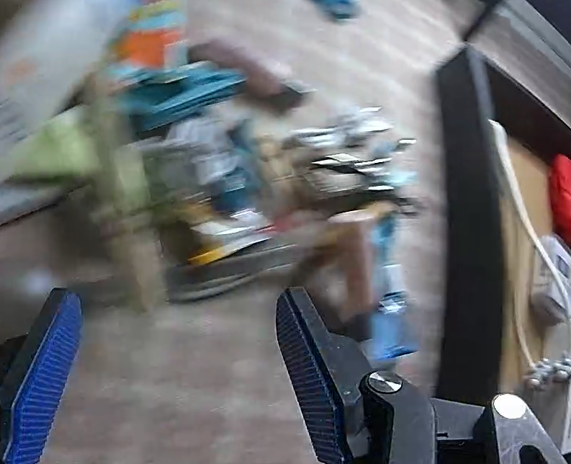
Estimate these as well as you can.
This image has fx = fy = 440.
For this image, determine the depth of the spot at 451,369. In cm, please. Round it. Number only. 28
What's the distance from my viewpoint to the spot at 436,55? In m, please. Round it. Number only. 0.38
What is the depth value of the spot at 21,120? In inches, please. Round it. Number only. 6
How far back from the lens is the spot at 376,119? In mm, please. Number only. 314
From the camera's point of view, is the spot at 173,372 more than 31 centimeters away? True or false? false
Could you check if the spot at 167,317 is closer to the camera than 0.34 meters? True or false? true
